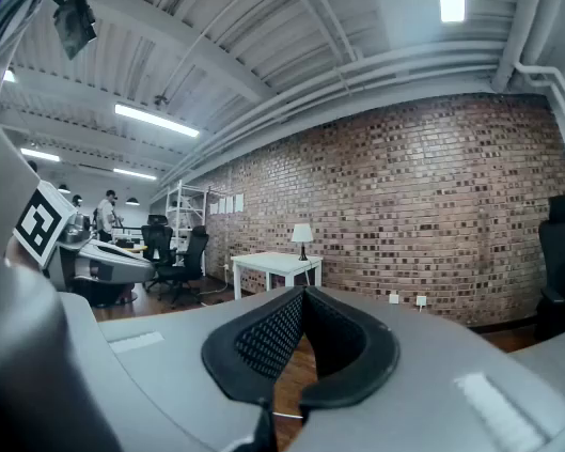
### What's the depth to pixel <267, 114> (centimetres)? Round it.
178

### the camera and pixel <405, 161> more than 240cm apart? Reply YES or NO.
NO

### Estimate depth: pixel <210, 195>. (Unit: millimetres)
3337

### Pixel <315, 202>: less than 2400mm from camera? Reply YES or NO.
YES

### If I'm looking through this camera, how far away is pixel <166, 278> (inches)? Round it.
75

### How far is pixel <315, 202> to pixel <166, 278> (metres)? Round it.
2.17

